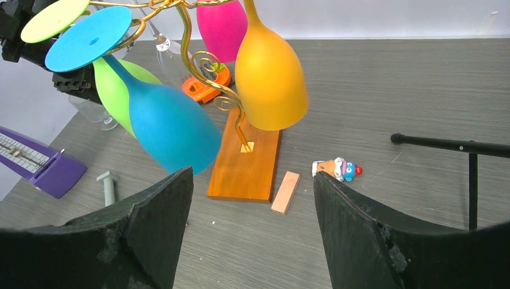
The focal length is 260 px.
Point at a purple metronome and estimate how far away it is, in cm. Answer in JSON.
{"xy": [48, 168], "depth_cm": 56.7}
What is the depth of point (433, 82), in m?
0.51
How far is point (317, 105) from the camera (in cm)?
55.1
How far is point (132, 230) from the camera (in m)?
0.08
